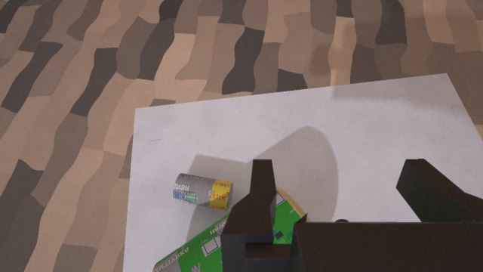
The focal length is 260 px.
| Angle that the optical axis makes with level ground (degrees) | 66° |
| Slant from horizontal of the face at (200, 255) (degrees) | 34° |
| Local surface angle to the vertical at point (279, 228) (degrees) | 81° |
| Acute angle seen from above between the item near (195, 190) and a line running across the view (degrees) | 11° |
